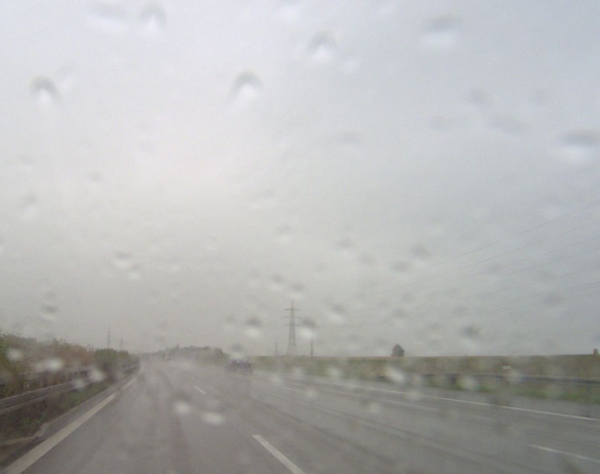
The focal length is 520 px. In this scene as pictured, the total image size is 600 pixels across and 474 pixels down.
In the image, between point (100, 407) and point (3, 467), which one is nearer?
point (3, 467)

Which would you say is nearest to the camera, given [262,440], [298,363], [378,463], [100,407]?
[378,463]

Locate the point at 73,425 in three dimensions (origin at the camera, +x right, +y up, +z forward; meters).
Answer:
(-4.99, -4.06, 10.28)

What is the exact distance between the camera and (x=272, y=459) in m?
7.29

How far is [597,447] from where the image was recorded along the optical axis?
9.21 m

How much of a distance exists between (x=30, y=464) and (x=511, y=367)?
2161 centimetres

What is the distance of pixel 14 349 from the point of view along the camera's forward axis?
34.0 ft

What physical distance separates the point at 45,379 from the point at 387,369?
25.6m

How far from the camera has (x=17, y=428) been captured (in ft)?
29.2

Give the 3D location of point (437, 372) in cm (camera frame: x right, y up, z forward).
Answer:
(687, -703, 2874)

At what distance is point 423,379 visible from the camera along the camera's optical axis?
30399 mm

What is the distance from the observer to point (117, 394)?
19825 mm

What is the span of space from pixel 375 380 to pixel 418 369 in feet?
14.6

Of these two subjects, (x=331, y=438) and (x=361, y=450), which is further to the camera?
(x=331, y=438)

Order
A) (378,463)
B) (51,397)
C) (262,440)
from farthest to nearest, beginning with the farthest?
1. (51,397)
2. (262,440)
3. (378,463)

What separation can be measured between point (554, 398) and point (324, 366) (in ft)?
113

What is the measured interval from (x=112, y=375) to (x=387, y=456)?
21.1 meters

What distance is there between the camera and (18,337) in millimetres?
10997

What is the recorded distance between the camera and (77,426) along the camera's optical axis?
10027mm

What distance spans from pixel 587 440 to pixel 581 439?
10cm

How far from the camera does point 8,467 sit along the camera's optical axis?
19.4 feet

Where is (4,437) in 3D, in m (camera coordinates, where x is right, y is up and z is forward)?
(-5.35, -3.51, 8.05)

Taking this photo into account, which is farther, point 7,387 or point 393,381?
point 393,381
